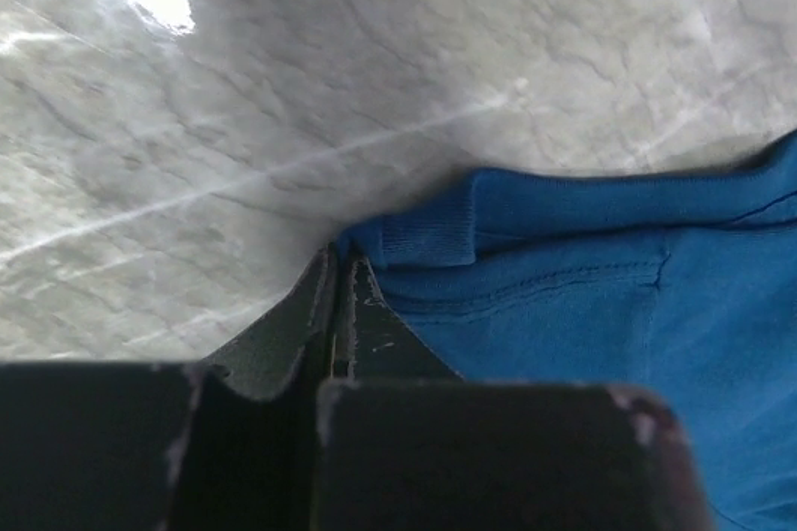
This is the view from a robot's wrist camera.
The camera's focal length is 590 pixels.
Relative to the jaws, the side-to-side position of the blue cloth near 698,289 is 4 in right.
